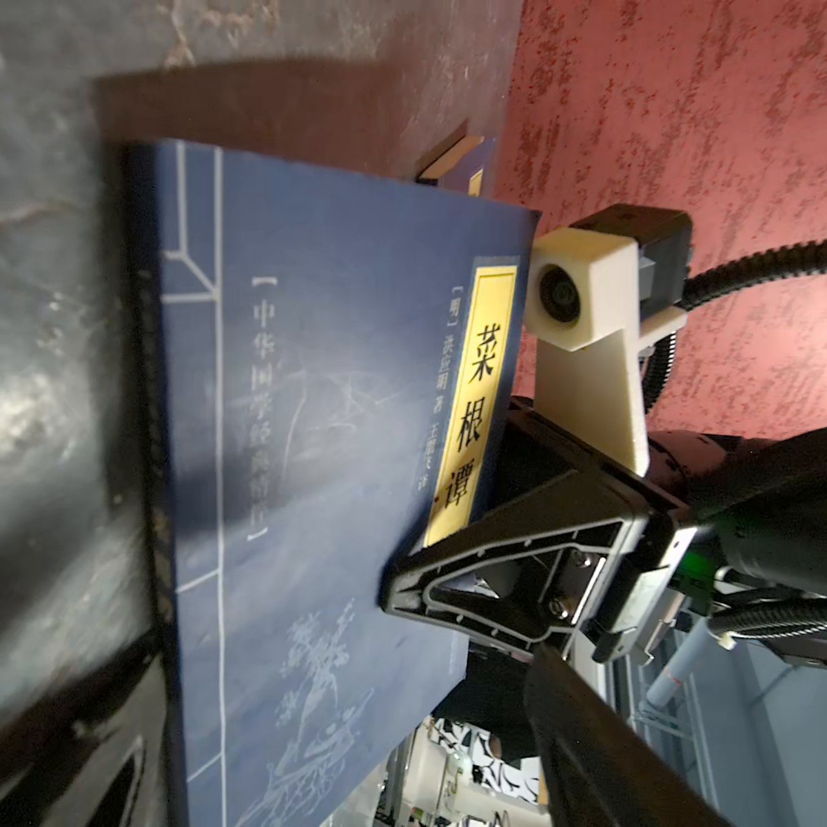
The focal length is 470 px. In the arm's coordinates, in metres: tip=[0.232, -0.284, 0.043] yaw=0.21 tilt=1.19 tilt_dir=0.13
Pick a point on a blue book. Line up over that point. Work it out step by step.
Blue book: pixel (331, 291)
Going straight down, the gripper lands at: (239, 638)
Error right in the picture ≈ 0.033 m
Error up in the picture ≈ 0.064 m
Picture right, in the arm's axes = (cos(yaw), sin(yaw)) = (cos(0.21), sin(0.21)) = (0.978, 0.208)
Picture up, in the arm's axes = (-sin(yaw), cos(yaw)) = (-0.208, 0.978)
Move = error right × picture right + error up × picture up = 0.033 × (0.978, 0.208) + 0.064 × (-0.208, 0.978) = (0.019, 0.069) m
Target = tip + move = (0.232, -0.284) + (0.019, 0.069) = (0.251, -0.215) m
Distance to move = √(0.019² + 0.069²) = 0.072 m
Lined up before moving (within 0.02 m)? 0.072 ≥ 0.02, so no
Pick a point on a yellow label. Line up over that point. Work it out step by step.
Yellow label: pixel (482, 349)
Going straight down, the gripper lands at: (239, 638)
Error right in the picture ≈ 0.094 m
Error up in the picture ≈ 0.031 m
Picture right, in the arm's axes = (cos(yaw), sin(yaw)) = (cos(0.21), sin(0.21)) = (0.978, 0.208)
Picture up, in the arm's axes = (-sin(yaw), cos(yaw)) = (-0.208, 0.978)
Move = error right × picture right + error up × picture up = 0.094 × (0.978, 0.208) + 0.031 × (-0.208, 0.978) = (0.085, 0.050) m
Target = tip + move = (0.232, -0.284) + (0.085, 0.050) = (0.317, -0.234) m
Distance to move = √(0.085² + 0.050²) = 0.099 m
Lined up before moving (within 0.02 m)? 0.099 ≥ 0.02, so no
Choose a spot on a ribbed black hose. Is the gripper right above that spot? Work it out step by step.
Ribbed black hose: pixel (758, 618)
Going straight down, the gripper lands at: (239, 638)
Error right in the picture ≈ 0.158 m
Error up in the picture ≈ -0.104 m (measured parallel to the ground, though from here the point appears above the landing spot)
Picture right, in the arm's axes = (cos(yaw), sin(yaw)) = (cos(0.21), sin(0.21)) = (0.978, 0.208)
Picture up, in the arm's axes = (-sin(yaw), cos(yaw)) = (-0.208, 0.978)
Move = error right × picture right + error up × picture up = 0.158 × (0.978, 0.208) + (-0.104) × (-0.208, 0.978) = (0.176, -0.069) m
Target = tip + move = (0.232, -0.284) + (0.176, -0.069) = (0.408, -0.353) m
Distance to move = √(0.176² + (-0.069)²) = 0.189 m
Lined up (within 0.02 m)? 0.189 ≥ 0.02, so no
